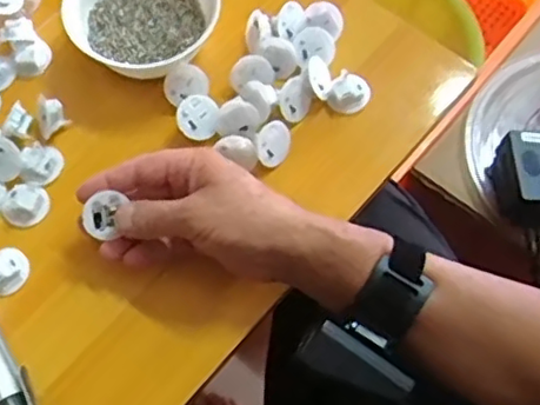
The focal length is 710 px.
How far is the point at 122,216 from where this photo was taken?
1.511 feet

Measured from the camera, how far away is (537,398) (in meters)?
0.409

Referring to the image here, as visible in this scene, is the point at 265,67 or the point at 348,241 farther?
the point at 265,67

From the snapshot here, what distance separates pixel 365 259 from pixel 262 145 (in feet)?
0.419

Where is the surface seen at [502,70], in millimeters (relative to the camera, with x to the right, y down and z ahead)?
(257, -146, 786)

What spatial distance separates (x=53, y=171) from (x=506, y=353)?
33.6 centimetres

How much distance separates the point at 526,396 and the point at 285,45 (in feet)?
0.977

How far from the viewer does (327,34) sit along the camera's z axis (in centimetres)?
54.7

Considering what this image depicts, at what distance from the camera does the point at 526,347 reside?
41.0 centimetres

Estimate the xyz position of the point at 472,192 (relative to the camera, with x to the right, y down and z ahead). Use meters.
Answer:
(0.198, -0.010, 0.697)

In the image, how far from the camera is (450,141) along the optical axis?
0.711m

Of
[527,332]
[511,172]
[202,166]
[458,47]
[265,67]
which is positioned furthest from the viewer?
[458,47]

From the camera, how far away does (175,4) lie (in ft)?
1.850

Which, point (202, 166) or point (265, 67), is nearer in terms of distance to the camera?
point (202, 166)

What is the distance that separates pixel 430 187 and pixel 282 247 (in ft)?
1.071

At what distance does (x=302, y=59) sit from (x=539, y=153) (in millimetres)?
258

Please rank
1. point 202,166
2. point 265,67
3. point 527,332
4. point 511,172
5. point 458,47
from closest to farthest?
point 527,332, point 202,166, point 265,67, point 511,172, point 458,47

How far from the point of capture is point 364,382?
427 mm

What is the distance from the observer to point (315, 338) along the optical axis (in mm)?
429

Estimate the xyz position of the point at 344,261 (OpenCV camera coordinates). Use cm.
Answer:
(4.5, 3.6, 42.8)

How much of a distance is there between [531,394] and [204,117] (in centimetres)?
28.7

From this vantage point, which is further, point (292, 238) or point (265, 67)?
point (265, 67)

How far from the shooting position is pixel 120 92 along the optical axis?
1.845ft
